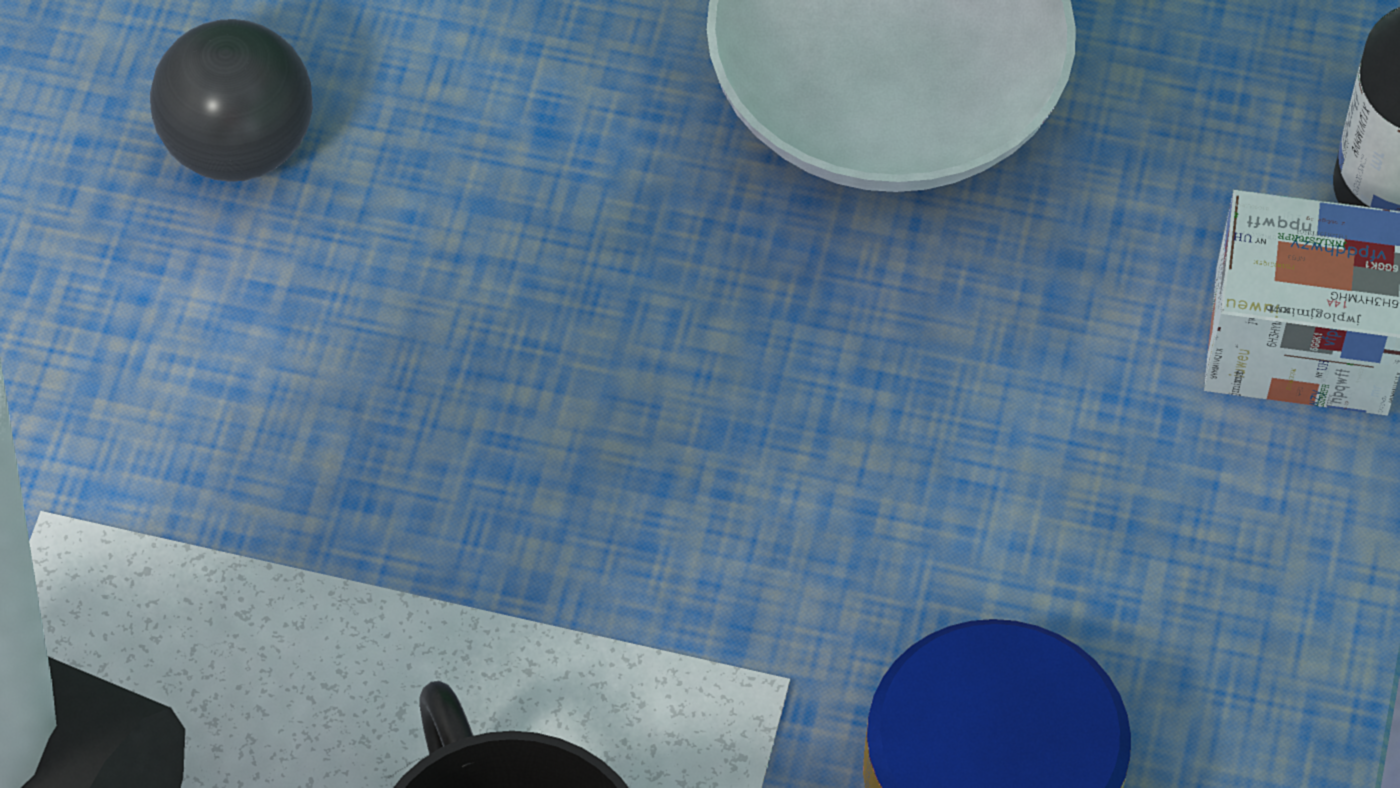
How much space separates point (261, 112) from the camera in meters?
1.506

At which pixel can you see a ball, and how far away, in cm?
[231,100], 150.2 cm

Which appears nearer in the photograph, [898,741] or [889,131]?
[898,741]

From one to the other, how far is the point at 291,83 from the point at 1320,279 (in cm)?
36.0

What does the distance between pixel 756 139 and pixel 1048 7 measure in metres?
0.115

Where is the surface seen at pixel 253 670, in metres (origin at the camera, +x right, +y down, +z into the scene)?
(-0.148, 0.091, 1.443)

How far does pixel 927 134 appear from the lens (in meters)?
1.558

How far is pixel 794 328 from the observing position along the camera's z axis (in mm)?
1519

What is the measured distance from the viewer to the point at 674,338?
1516 millimetres

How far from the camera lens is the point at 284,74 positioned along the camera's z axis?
4.962 ft

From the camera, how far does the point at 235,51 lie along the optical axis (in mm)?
1507

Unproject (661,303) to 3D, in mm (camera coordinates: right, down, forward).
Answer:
(-13, -32, 1523)

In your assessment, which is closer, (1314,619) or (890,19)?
(1314,619)

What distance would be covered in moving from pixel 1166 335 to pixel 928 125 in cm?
11.7

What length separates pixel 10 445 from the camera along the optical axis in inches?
44.99

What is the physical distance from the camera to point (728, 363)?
1511 millimetres

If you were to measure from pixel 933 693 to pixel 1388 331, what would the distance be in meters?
0.202
